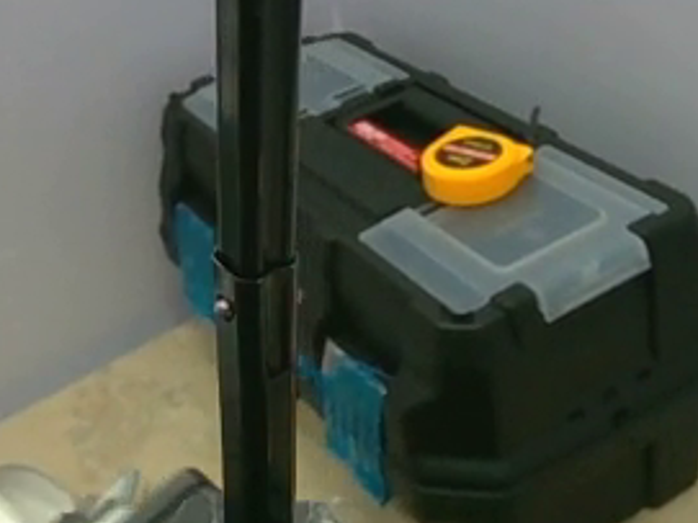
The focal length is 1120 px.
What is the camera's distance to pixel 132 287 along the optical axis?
3.041 feet

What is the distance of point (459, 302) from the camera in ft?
1.912

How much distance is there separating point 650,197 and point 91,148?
1.413 ft

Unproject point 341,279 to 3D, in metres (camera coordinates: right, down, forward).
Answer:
(-0.006, 0.010, 0.656)

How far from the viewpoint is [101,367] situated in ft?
3.053

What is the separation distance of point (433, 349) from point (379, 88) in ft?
0.920

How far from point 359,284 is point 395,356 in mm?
48

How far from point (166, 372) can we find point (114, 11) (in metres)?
0.291

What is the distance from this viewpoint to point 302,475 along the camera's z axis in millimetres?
795

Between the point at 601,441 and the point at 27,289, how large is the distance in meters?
0.463

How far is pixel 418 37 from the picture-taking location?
2.747ft

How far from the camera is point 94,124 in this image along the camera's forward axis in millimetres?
847

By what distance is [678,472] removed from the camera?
0.710 metres

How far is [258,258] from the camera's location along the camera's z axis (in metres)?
0.093

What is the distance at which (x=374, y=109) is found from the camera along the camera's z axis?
780 mm

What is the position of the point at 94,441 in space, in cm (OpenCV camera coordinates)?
(-19.6, 13.7, 85.2)

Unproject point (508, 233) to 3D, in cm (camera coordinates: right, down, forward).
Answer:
(8.7, -1.6, 62.5)
